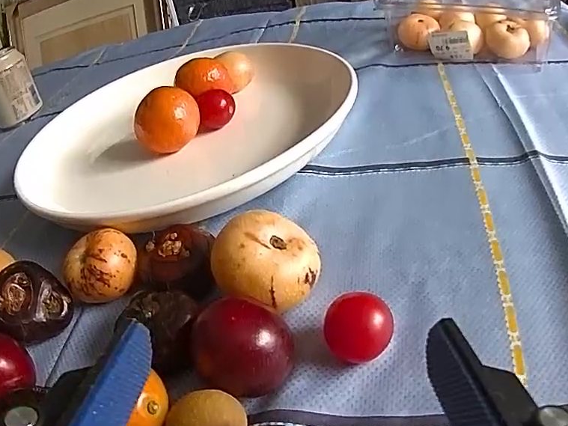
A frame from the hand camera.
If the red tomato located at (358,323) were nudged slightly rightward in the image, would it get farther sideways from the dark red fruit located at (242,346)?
yes

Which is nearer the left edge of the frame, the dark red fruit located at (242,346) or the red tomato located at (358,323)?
the dark red fruit

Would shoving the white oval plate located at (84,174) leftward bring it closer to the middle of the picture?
no

